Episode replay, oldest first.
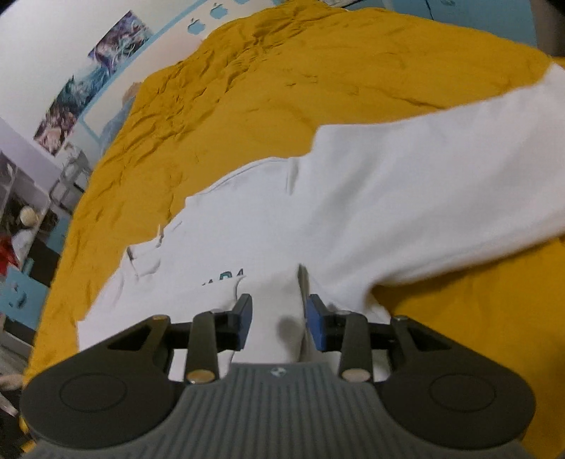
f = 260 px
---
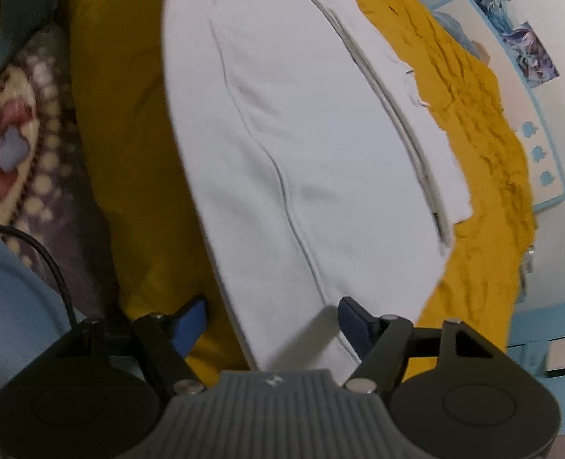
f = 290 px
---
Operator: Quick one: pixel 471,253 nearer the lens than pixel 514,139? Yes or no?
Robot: yes
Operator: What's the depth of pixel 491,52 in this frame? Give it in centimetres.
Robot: 135.1 centimeters
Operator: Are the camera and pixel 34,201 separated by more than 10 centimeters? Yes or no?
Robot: yes
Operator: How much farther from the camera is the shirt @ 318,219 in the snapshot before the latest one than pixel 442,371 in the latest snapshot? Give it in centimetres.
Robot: 16.4 centimeters
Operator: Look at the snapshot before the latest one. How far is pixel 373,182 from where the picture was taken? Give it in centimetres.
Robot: 20.7 centimeters
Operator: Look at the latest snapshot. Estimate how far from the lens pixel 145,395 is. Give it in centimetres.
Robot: 5.0 centimeters
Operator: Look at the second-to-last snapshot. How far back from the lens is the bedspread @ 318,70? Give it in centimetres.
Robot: 42.0 centimeters
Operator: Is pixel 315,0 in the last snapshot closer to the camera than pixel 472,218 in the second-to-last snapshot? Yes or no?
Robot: no
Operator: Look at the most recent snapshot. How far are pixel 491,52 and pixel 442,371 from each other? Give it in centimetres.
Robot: 228.1 centimeters
